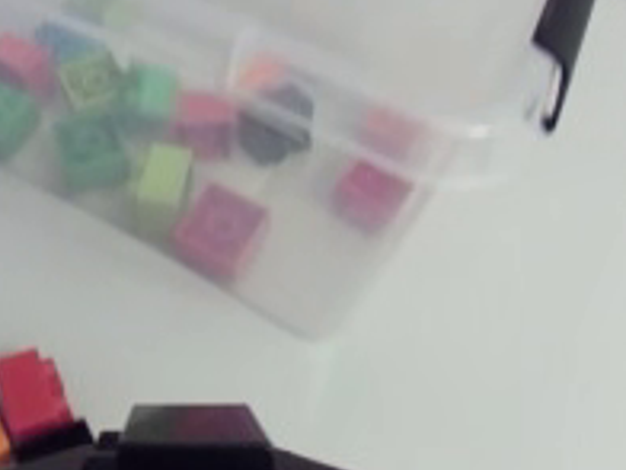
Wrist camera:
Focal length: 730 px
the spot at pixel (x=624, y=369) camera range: 33.8 centimetres
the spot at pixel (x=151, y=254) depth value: 33.3 centimetres
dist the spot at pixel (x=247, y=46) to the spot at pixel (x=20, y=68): 12.3 centimetres
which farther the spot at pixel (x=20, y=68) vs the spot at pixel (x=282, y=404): The spot at pixel (x=282, y=404)
